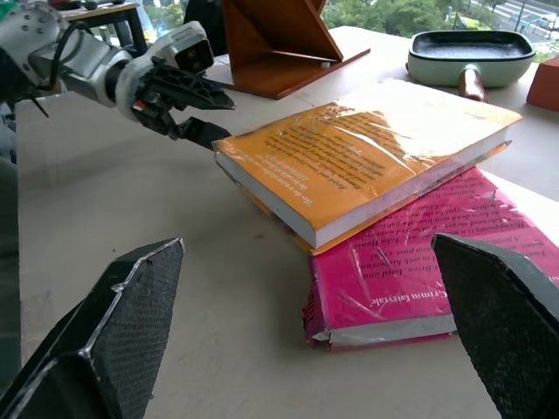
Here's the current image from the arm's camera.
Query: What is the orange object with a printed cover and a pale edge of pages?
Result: A book.
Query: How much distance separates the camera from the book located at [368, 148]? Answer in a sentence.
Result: I'd estimate 277 millimetres.
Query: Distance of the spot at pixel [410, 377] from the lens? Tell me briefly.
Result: Depth: 190 millimetres.
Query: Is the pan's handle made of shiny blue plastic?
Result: No, it's brown and looks wooden.
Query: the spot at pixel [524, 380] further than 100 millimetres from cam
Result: no
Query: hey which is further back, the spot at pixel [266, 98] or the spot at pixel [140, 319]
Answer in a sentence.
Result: The spot at pixel [266, 98] lies farther out.
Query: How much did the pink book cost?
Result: The photo doesn't show what the pink book cost.
